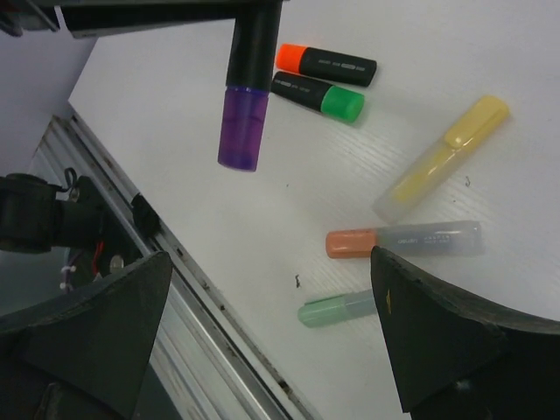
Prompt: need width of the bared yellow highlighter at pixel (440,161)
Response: Around 2.5 cm

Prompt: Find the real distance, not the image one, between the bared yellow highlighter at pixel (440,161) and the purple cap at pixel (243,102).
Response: Around 18.1 cm

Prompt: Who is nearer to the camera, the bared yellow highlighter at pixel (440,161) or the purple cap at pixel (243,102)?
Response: The purple cap

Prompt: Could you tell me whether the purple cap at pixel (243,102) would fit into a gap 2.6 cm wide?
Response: Yes

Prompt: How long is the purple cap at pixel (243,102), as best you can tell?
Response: Around 3.1 cm

